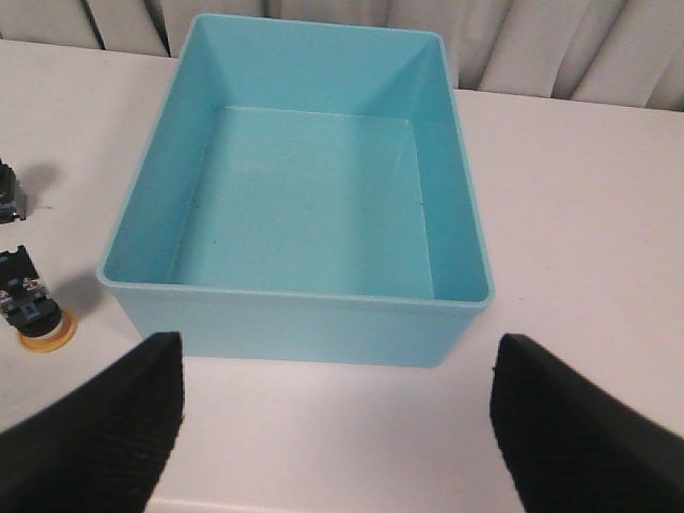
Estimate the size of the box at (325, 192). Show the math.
True span ≈ 23.5 cm
Opposite edges: (135, 180), (472, 202)
Span in the image = √((472 - 135)² + (202 - 180)²) = 338 px
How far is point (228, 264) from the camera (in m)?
0.440
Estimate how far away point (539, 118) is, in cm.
60.1
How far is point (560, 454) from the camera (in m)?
0.088
